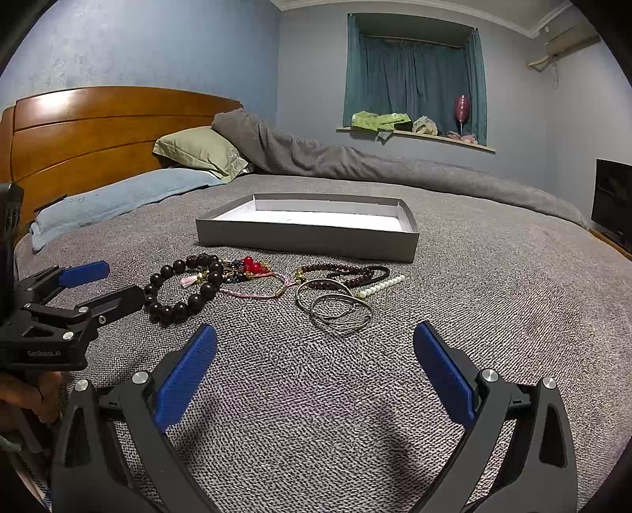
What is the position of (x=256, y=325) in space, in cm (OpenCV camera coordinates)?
(-4.1, 4.9, 17.2)

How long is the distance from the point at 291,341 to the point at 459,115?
3.10 m

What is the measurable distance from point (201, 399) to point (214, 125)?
1.28m

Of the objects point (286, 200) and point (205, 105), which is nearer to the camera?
point (286, 200)

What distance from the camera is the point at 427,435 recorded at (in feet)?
0.32

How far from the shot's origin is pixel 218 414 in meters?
0.12

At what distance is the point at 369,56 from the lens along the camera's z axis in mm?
2158

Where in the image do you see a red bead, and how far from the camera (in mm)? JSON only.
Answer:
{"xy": [248, 266], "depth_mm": 233}

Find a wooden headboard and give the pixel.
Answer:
(98, 130)

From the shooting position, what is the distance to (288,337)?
6.44 inches

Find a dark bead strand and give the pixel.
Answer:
(348,272)

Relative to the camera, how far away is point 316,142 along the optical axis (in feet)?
3.42

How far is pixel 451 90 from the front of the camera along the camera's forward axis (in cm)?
203.2

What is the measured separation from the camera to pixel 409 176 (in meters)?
0.86

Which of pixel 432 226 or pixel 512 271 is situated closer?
pixel 512 271

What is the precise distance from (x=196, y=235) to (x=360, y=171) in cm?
75.1

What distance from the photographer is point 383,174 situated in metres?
0.90

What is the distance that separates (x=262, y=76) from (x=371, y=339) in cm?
256.0

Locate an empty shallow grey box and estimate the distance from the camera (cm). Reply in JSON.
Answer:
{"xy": [308, 236], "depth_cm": 28.0}

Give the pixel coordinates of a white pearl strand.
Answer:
(381, 285)

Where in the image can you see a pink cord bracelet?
(257, 293)

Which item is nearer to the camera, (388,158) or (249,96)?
(388,158)

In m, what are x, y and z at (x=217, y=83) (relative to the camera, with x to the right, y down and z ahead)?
(-0.709, -1.319, 1.363)
